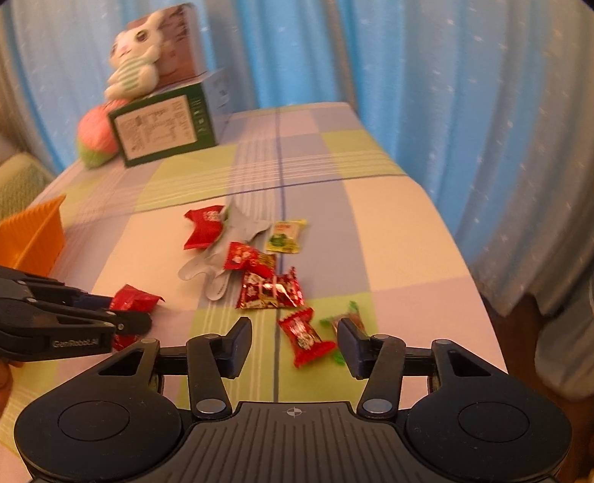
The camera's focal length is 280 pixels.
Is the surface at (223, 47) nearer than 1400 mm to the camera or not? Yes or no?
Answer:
Yes.
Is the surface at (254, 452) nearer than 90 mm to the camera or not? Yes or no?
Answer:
Yes.
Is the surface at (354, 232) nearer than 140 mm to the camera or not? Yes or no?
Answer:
No.
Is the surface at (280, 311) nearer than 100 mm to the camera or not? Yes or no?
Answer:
No.
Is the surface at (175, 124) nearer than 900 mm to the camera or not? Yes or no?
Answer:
Yes.
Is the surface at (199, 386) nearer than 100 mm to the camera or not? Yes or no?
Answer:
Yes.
